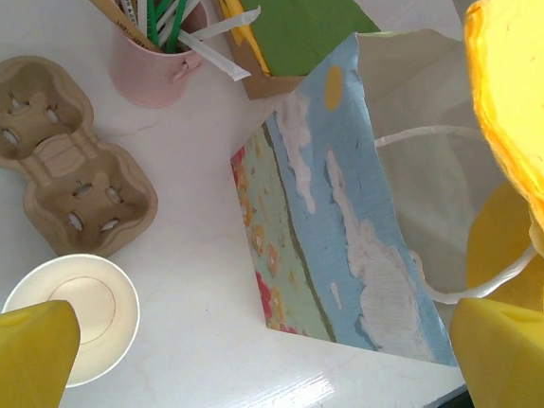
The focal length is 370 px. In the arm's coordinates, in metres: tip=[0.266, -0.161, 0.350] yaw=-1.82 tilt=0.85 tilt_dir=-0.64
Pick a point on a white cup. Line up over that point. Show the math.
White cup: pixel (98, 289)
Where the gripper would land: (138, 309)
Error right in the image: about -0.042 m
Error up in the image: about 0.019 m
Image right, in the arm's axes = (cos(yaw), sin(yaw)) = (cos(-1.82), sin(-1.82)) = (-0.247, -0.969)
Image up, in the arm's axes = (-sin(yaw), cos(yaw)) = (0.969, -0.247)
Move = error right * image right + error up * image up = -0.042 * (-0.247, -0.969) + 0.019 * (0.969, -0.247) = (0.029, 0.036) m
Goal = tip + move = (0.266, -0.161) + (0.029, 0.036) = (0.295, -0.125) m
Length of the move = sqrt(0.029^2 + 0.036^2) = 0.046 m
Lined up before the move (within 0.02 m)? 0.046 >= 0.02, so no
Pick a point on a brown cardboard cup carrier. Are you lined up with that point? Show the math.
Brown cardboard cup carrier: pixel (22, 110)
Where the gripper would land: (138, 309)
Error right in the image: about -0.136 m
Error up in the image: about 0.199 m
Image right, in the arm's axes = (cos(yaw), sin(yaw)) = (cos(-1.82), sin(-1.82)) = (-0.247, -0.969)
Image up, in the arm's axes = (-sin(yaw), cos(yaw)) = (0.969, -0.247)
Move = error right * image right + error up * image up = -0.136 * (-0.247, -0.969) + 0.199 * (0.969, -0.247) = (0.226, 0.083) m
Goal = tip + move = (0.266, -0.161) + (0.226, 0.083) = (0.492, -0.078) m
Length of the move = sqrt(0.226^2 + 0.083^2) = 0.241 m
Lined up (within 0.02 m)? 0.241 >= 0.02, so no
